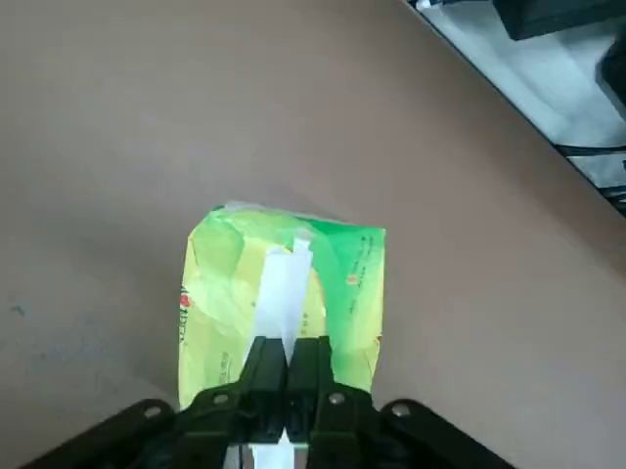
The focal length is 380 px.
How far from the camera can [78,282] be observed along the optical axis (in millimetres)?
230

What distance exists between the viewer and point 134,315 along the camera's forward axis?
23.7cm

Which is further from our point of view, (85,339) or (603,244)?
(603,244)

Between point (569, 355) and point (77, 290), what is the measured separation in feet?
1.20

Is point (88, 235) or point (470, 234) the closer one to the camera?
point (88, 235)

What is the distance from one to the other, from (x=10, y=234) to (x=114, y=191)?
2.48 inches

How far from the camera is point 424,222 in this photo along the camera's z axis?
27.7cm

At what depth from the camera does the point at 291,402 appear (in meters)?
0.11

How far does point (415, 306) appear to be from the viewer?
276 mm

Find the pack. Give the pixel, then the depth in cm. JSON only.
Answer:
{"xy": [283, 292], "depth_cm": 15.6}

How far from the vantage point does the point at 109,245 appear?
233 millimetres

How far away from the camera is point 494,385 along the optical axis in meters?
0.29

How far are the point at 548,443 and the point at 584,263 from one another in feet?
0.49

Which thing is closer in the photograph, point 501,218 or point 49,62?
point 49,62

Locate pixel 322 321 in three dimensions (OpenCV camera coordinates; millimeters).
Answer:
(4, 47, 213)

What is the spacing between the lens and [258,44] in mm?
251

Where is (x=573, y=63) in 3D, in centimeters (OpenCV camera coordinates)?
(21.3, -14.5, 31.0)

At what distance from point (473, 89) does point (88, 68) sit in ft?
0.87
